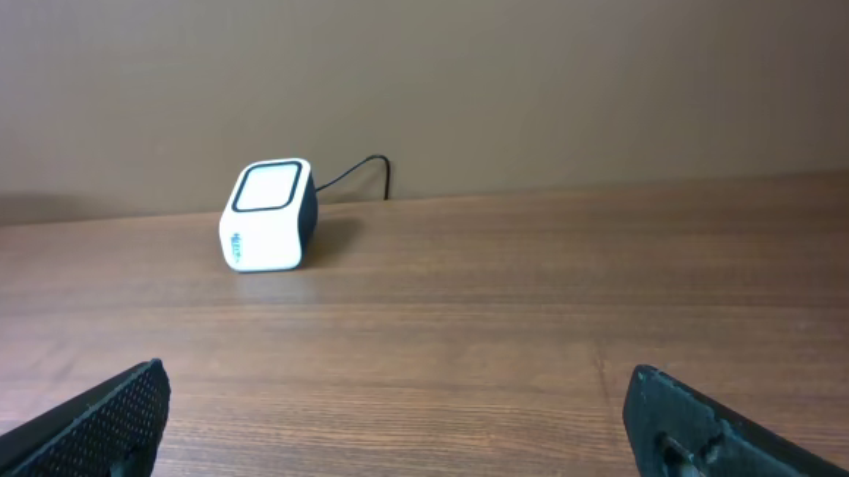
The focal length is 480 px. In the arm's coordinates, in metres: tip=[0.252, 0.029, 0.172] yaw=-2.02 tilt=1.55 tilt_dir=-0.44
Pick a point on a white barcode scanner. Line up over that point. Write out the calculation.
White barcode scanner: pixel (270, 215)
Going straight down, the gripper lands: below the picture
Gap right in the picture ~ -0.155 m
Gap up in the picture ~ 0.377 m
Picture right, in the arm's axes = (cos(yaw), sin(yaw)) = (cos(-2.02), sin(-2.02)) = (-0.434, -0.901)
Picture up, in the arm's axes = (-sin(yaw), cos(yaw)) = (0.901, -0.434)
Move = gap right * picture right + gap up * picture up = -0.155 * (-0.434, -0.901) + 0.377 * (0.901, -0.434) = (0.407, -0.024) m
Goal = tip + move = (0.252, 0.029) + (0.407, -0.024) = (0.659, 0.005) m
Length of the move = sqrt(0.407**2 + (-0.024)**2) = 0.408 m
Lined up before moving (within 0.02 m)? 0.408 >= 0.02, so no
